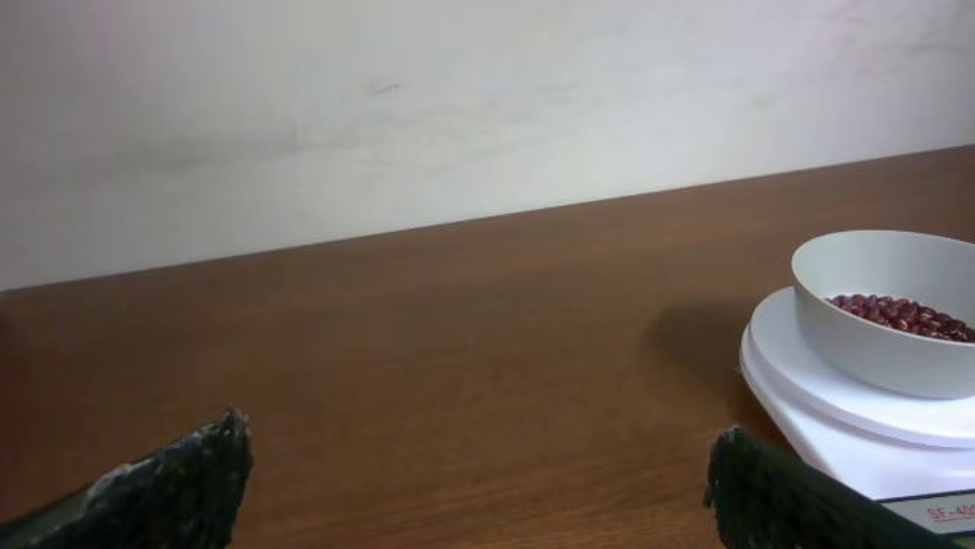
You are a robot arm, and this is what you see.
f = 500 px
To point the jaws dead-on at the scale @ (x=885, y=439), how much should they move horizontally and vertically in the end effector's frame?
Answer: It's 208 millimetres to the right and 117 millimetres down.
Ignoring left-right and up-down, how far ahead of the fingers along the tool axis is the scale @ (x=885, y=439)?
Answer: Around 122 millimetres forward.
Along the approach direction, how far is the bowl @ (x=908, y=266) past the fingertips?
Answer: Around 215 millimetres forward.
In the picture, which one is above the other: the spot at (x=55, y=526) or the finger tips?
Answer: The finger tips appear above the spot at (x=55, y=526) in the picture.
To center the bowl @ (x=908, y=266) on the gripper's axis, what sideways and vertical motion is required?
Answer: To line the gripper up with the bowl @ (x=908, y=266) in its own frame, it should move 270 millimetres to the right and 61 millimetres down.
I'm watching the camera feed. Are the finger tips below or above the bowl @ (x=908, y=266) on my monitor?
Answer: The finger tips appear below the bowl @ (x=908, y=266) in the image.
